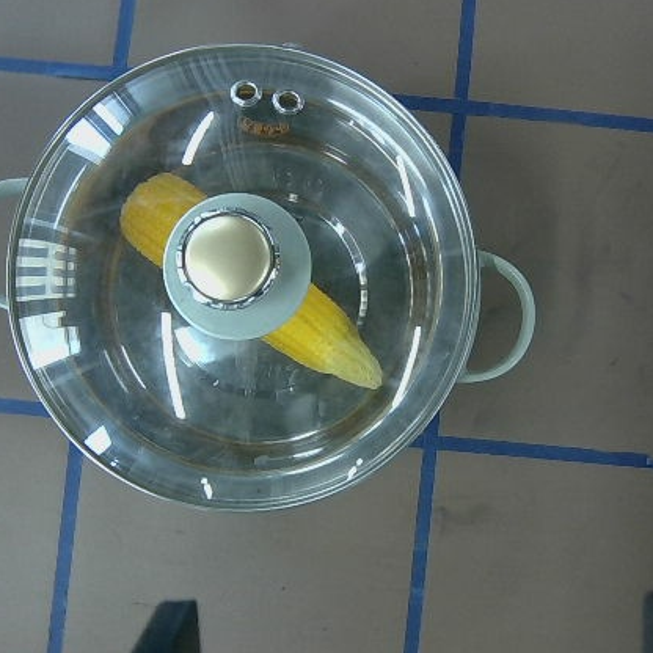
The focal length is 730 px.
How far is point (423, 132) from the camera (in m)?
0.381
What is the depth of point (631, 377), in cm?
51.5
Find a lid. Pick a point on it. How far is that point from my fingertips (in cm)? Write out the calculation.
Where the fingertips would meet: pixel (416, 610), depth ≈ 16.0 cm
Lid: pixel (186, 404), depth ≈ 44.5 cm
Forward = object depth − fingertip depth = 44.5 − 16.0 = 28.5 cm
Right of the fingertips ≈ -12.2 cm
Down from the fingertips ≈ -1.9 cm
Straight-line distance = √(forward² + right² + down²) = √(28.5² + (-12.2)² + (-1.9)²) = 31.1 cm
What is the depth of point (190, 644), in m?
0.139
